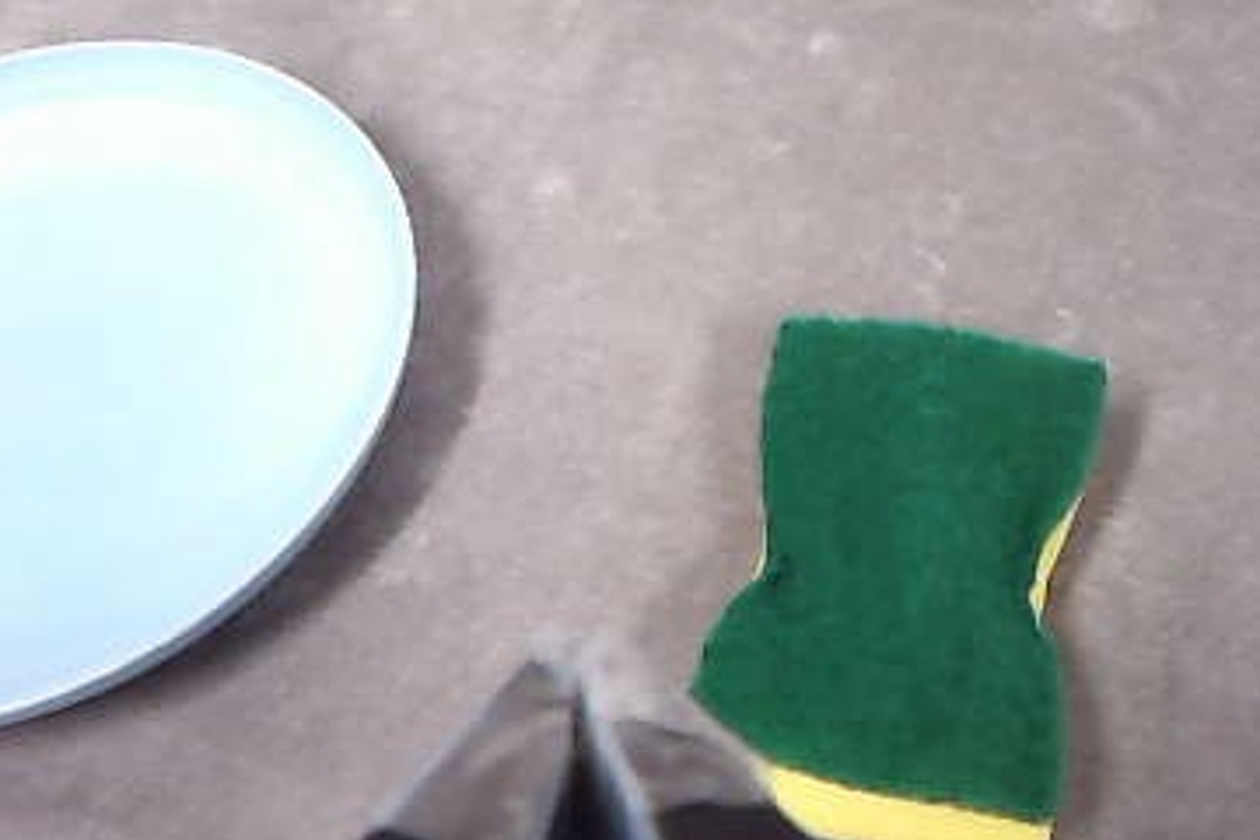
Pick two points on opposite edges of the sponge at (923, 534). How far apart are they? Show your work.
Actual size ≈ 10.3 cm
Endpoints: (854, 839), (970, 334)
Size in the image = √((970 − 854)² + (839 − 334)²) = 518 px
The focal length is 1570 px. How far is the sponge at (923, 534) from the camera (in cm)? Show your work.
Distance from the camera = focal length × actual size / size in the image = 1570 × 10.3 / 518 = 31.2 cm
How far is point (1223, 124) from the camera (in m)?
0.393
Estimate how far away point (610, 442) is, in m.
0.365
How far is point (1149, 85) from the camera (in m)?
0.405
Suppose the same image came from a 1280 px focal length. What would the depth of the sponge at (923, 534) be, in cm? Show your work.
Distance from the camera = focal length × actual size / size in the image = 1280 × 10.3 / 518 = 25.5 cm
